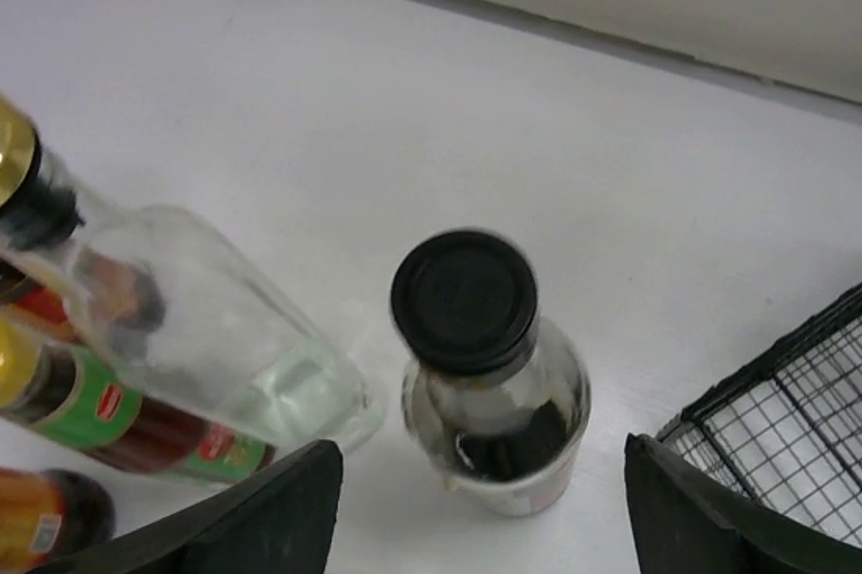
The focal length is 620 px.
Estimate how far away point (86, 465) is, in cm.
38.1
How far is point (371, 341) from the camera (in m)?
0.391
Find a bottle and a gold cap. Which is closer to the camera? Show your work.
Bottle: pixel (185, 319), depth ≈ 19.2 cm
Gold cap: pixel (16, 127), depth ≈ 13.1 cm
Comparison: 13.1 < 19.2
Closer: gold cap
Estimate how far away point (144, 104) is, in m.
0.454
